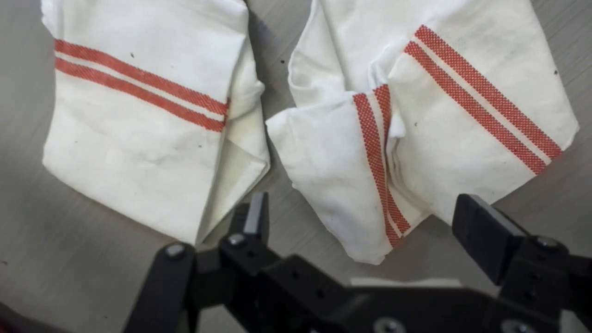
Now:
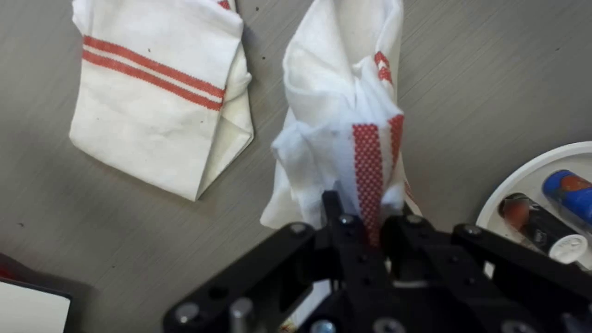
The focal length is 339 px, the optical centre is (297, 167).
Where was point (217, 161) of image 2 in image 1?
[224, 196]
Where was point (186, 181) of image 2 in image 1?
[183, 221]
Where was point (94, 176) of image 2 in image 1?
[79, 210]
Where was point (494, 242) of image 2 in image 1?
on the gripper
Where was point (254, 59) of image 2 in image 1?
[270, 63]
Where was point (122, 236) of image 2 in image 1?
[115, 282]
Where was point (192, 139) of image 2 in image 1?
[189, 168]
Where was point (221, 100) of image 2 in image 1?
[223, 117]
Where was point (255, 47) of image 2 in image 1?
[270, 48]
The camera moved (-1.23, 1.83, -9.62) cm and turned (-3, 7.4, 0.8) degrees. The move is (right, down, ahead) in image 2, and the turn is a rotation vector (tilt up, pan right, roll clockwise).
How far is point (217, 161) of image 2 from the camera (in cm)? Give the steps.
In image 1: (224, 196)
Lens distortion: small
Without the rotation = (224, 196) rotated by (3, -7.4, -0.8) degrees = (177, 180)
Disparity in x = 177 - 217 = -40 px
Pixels from centre = 177 - 297 = -120 px
Depth = (focal length × move right - pixels from centre × move ahead) / disparity = (339 × (-1.23) - (-120) × (-9.62)) / (-40) = (-416.97 - 1154.4) / (-40) = -1571.37 / (-40) = 39.3 cm
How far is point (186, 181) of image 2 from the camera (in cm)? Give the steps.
In image 1: (183, 221)
Lens distortion: small
Without the rotation = (183, 221) rotated by (3, -7.4, -0.8) degrees = (134, 207)
Disparity in x = 134 - 186 = -52 px
Pixels from centre = 134 - 297 = -163 px
Depth = (focal length × move right - pixels from centre × move ahead) / disparity = (339 × (-1.23) - (-163) × (-9.62)) / (-52) = (-416.97 - 1568.06) / (-52) = -1985.03 / (-52) = 38.2 cm
